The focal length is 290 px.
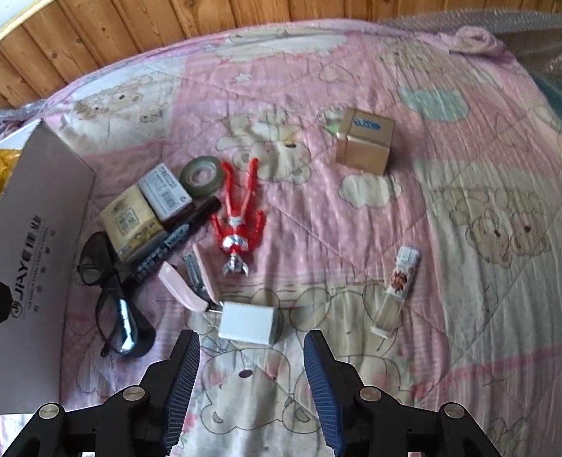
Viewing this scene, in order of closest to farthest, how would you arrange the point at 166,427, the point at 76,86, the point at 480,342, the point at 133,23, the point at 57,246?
the point at 166,427 < the point at 480,342 < the point at 57,246 < the point at 133,23 < the point at 76,86

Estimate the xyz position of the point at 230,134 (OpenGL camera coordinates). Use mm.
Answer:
(-57, 112, -330)

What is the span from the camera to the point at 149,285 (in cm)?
25.8

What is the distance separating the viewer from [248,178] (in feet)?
0.965

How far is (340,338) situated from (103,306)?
233 millimetres

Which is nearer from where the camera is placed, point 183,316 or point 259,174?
point 183,316

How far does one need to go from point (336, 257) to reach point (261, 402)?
0.456ft

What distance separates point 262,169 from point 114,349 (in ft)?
0.768

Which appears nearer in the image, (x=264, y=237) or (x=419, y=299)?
(x=419, y=299)

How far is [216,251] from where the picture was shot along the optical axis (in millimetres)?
267

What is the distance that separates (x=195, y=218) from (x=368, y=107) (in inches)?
9.61

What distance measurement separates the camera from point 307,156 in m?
0.304

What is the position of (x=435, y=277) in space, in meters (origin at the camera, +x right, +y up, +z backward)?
(0.142, -0.040, -0.238)

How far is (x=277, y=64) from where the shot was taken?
0.387 meters

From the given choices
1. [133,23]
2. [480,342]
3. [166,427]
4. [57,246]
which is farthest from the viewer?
[133,23]

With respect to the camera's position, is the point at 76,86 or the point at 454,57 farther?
the point at 76,86

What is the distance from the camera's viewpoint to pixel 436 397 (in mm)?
193

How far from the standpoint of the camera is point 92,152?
0.353 m

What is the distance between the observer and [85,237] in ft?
0.959

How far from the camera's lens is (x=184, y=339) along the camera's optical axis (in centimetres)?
10.4

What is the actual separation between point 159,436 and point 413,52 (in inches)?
21.53

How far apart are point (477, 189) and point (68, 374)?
491 mm

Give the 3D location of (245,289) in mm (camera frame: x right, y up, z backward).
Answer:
(-30, -53, -250)
